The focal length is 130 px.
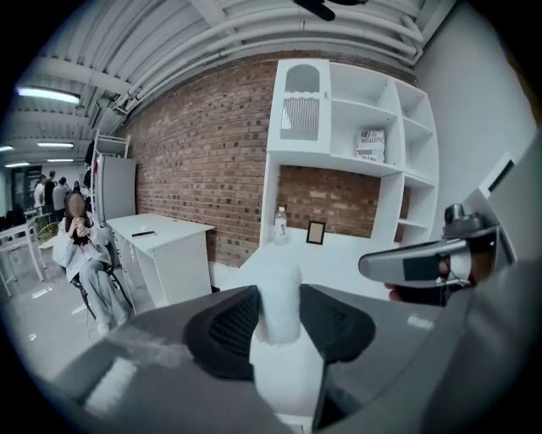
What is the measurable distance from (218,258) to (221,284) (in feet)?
0.930

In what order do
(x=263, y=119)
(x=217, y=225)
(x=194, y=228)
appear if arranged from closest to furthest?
(x=263, y=119) → (x=194, y=228) → (x=217, y=225)

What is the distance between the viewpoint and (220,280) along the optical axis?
113.3cm

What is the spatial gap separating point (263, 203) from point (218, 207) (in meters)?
0.565

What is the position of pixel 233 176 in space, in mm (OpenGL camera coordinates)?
(-310, 332, -934)

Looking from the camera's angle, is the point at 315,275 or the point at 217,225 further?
the point at 217,225

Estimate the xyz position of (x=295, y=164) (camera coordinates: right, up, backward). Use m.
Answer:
(0.141, 0.344, -0.757)

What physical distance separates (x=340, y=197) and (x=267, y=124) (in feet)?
2.429

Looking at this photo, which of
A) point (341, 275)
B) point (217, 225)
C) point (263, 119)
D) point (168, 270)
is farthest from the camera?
point (217, 225)

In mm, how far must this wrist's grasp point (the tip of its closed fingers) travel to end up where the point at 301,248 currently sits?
615

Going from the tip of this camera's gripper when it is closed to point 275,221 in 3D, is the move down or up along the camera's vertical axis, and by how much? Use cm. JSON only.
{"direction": "up", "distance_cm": 4.2}

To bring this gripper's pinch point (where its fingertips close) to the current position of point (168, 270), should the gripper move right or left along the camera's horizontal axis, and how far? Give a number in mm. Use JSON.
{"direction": "left", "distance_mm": 664}

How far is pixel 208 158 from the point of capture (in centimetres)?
95.4

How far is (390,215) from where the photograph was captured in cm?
53.4

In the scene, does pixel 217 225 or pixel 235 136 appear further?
pixel 217 225

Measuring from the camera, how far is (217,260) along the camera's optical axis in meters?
1.105

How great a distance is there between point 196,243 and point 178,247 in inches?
6.67

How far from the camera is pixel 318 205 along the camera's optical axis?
2.740 feet

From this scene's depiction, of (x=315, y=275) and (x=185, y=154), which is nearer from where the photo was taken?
(x=315, y=275)

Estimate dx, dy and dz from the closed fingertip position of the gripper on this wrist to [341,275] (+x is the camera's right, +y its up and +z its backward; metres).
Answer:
(0.260, -0.168, -0.335)

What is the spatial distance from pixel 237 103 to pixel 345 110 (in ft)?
2.757

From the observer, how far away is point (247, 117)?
0.823 metres

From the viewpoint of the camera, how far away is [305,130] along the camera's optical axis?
503mm

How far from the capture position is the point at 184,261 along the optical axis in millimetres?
756

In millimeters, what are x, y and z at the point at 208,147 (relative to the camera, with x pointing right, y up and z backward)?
(-553, 614, -938)

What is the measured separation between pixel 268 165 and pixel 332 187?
0.464 m

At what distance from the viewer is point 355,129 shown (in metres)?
0.618
